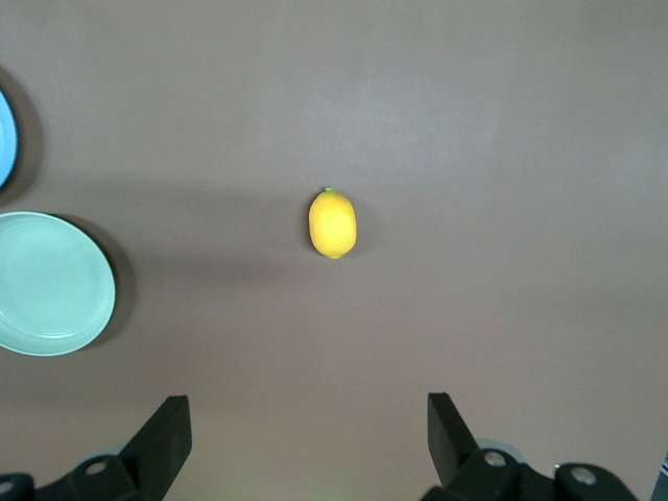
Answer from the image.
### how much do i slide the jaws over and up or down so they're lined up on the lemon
0.3 in right / 2.1 in up

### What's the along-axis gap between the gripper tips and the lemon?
about 13.6 in

